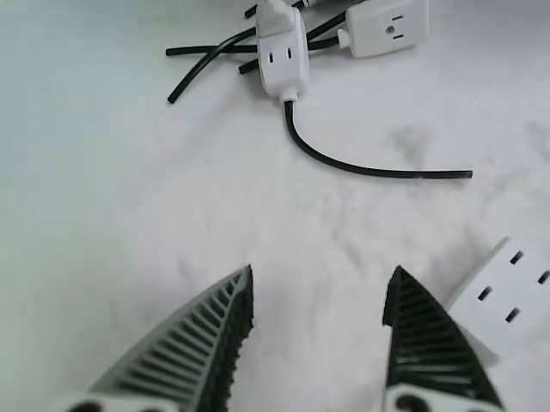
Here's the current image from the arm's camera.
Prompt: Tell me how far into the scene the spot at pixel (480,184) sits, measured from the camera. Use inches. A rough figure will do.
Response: 8 in, roughly.

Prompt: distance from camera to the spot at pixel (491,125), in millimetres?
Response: It's roughly 221 mm from the lens.

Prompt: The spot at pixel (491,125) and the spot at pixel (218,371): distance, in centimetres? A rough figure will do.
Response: 21 cm or so.

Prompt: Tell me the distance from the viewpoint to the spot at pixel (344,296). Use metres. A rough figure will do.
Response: Looks like 0.18 m.

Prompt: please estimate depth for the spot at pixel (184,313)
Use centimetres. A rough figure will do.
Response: Somewhere near 10 cm.

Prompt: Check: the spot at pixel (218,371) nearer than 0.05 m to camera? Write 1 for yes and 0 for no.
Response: 0

